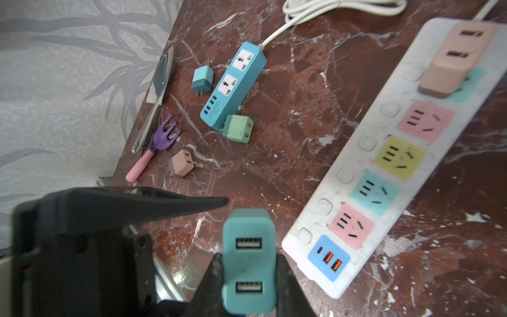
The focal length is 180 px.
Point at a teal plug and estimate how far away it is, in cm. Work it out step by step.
Position in the image: (249, 259)
Edge pixels: (222, 261), (276, 260)
Apparent size = √((276 - 222)² + (261 - 260)²) = 54 px
Real size ≈ 2.5 cm
Distance from the camera = focal length · real size / apparent size = 180 · 2.5 / 54 = 8.3 cm
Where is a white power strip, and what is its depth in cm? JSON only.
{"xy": [391, 154], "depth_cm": 19.2}
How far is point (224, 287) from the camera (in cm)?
8.3
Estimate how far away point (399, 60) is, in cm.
23.0
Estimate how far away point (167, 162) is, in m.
0.438
